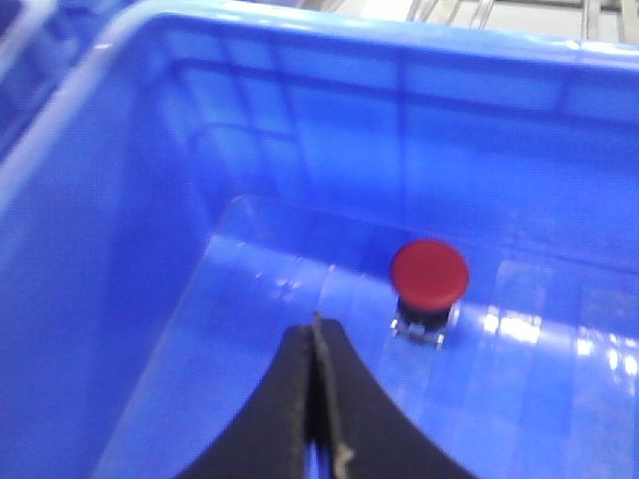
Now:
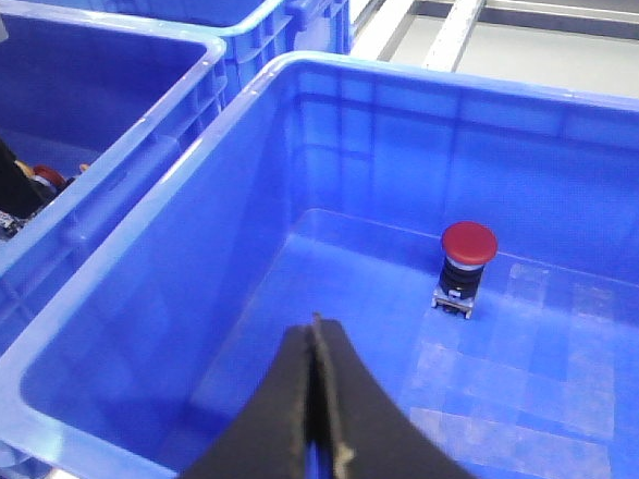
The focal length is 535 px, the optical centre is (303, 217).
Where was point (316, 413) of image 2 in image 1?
on the gripper
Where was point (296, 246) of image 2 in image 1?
[220, 253]
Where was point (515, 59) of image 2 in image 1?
out of view
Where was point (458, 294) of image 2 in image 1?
[422, 328]
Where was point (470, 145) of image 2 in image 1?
[426, 123]
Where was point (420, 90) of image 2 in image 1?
[340, 53]
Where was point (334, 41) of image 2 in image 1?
out of view
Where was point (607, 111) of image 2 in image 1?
[634, 75]
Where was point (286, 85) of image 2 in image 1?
[149, 56]
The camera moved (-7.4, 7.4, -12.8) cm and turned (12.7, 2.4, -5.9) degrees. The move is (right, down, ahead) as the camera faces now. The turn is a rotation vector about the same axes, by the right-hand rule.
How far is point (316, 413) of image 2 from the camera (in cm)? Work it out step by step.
Match in image 1: it moves with the camera, so can't triangulate
Depth by eye ≈ 9.6 cm
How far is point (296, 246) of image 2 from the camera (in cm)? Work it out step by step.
Match in image 1: (220, 253)
Lens distortion: small
Without the rotation = (220, 253) rotated by (-12.7, -2.4, 5.9) degrees = (183, 366)
Disparity in y = 366 - 246 = 120 px
Pixels from centre = 366 - 217 = 149 px
Depth = (focal length · move down - pixels from centre · move ahead) / disparity = (535 · 7.4 - 149 · (-12.8)) / 120 = (3959 - (-1907.2)) / 120 = 5866.2 / 120 = 48.9 cm
